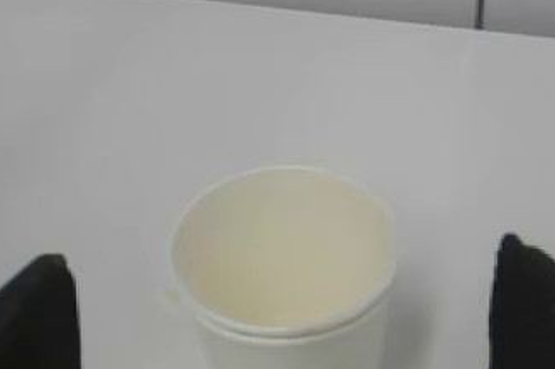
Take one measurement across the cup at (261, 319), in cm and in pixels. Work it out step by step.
True size: about 6.0 cm
Edges: (195, 319), (384, 319)
Size in the image = 384 - 195 = 189 px
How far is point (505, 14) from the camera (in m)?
0.53
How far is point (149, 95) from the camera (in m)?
0.49
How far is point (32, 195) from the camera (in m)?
0.42
